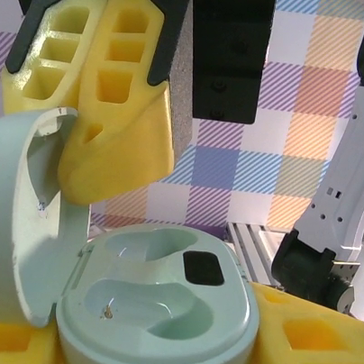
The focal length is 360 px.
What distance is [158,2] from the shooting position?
101 millimetres

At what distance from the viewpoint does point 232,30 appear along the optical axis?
0.132m

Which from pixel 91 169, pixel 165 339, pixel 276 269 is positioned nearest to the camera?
pixel 165 339

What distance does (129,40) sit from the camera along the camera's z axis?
0.318 ft

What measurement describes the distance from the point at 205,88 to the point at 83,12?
0.060 meters

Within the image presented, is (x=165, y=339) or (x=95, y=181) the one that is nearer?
(x=165, y=339)

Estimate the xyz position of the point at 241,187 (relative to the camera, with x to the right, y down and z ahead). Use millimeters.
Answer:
(122, 12, 754)

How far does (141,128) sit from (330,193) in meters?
0.367

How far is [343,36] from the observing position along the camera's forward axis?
65.7 cm

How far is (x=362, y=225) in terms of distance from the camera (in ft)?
1.300

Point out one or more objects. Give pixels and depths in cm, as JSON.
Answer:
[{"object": "open mint charging case", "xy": [160, 313], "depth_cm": 7.7}]

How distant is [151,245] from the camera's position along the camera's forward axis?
0.332 feet

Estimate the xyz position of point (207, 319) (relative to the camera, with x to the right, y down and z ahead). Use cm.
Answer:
(0.5, 2.8, 7.4)

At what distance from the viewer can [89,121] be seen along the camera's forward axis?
0.088 m

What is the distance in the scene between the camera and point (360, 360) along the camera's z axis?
0.219 feet

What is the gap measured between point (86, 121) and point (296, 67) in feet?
2.165

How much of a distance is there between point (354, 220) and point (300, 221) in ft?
0.192
